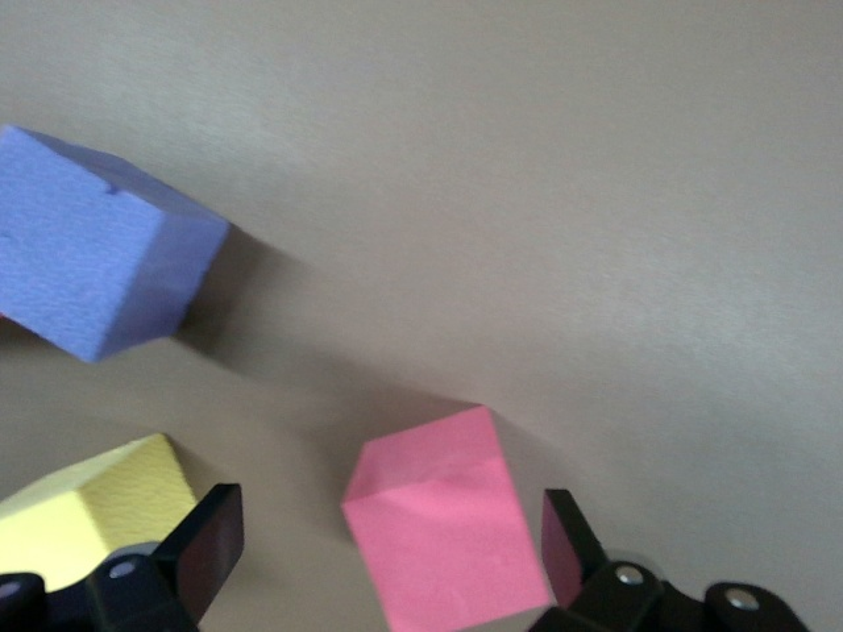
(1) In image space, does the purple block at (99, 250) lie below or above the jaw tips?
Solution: Above
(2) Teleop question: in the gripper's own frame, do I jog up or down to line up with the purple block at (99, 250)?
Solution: up
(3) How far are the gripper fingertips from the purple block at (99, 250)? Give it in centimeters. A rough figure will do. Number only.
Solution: 13
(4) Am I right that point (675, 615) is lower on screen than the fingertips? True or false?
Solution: True
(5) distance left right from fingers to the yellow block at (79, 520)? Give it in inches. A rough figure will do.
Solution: left 5
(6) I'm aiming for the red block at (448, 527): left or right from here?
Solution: right
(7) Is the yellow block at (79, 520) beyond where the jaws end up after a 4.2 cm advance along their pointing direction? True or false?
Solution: False
